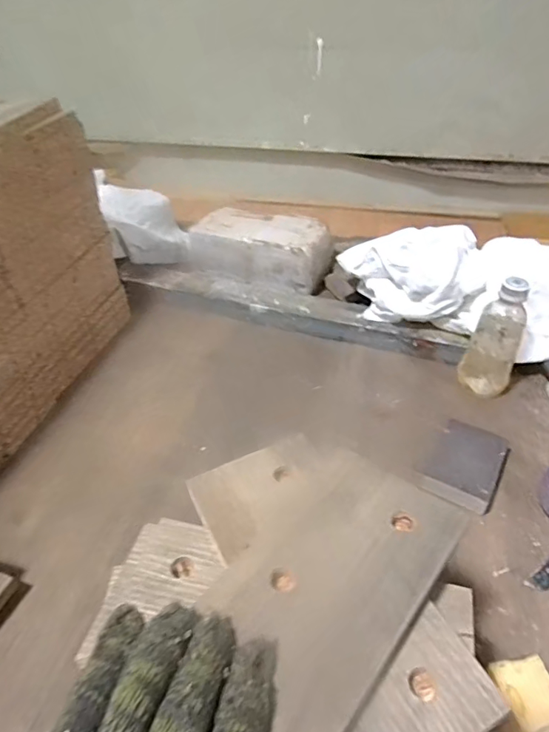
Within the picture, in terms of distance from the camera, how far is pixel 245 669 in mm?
225

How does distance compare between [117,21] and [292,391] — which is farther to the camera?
[117,21]

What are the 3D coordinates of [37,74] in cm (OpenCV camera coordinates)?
(-55.5, -68.3, 115.3)

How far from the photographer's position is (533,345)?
66.4cm

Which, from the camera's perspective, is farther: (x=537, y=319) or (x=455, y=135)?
(x=455, y=135)

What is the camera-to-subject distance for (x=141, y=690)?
0.207 metres

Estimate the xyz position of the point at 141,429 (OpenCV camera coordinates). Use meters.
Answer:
(-0.168, 0.081, 0.625)

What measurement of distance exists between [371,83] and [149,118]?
0.526 meters

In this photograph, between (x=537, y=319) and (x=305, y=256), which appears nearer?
(x=537, y=319)

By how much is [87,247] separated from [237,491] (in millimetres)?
488

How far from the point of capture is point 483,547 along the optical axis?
1.645ft

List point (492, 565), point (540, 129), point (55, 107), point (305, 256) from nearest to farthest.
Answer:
1. point (492, 565)
2. point (55, 107)
3. point (305, 256)
4. point (540, 129)

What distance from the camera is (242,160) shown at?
1.156 metres

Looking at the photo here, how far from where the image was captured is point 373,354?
72.5cm

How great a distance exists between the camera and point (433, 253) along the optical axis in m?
0.647

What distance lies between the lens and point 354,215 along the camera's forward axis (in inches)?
43.64

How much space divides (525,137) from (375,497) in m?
0.963

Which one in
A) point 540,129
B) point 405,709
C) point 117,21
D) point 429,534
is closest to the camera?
point 405,709

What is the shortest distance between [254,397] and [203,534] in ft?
1.108

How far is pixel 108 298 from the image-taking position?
75.3 cm

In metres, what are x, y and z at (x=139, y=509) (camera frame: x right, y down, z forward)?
(-0.151, 0.160, 0.552)

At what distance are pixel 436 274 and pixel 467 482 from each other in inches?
10.73

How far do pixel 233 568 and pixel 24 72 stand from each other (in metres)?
1.310
